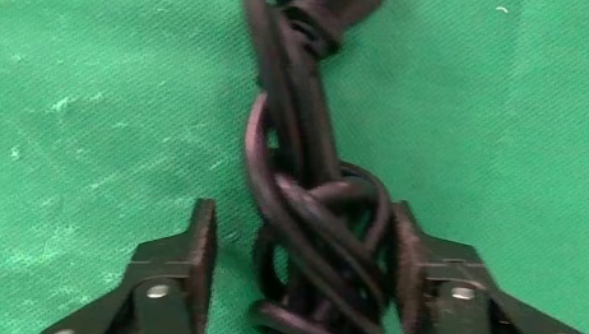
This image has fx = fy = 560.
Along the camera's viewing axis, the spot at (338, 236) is 145 mm out.
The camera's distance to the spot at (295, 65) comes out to 147 mm.
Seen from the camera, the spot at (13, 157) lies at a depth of 169 mm.
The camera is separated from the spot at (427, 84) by 184 mm.
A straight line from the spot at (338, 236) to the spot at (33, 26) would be 112 mm long.
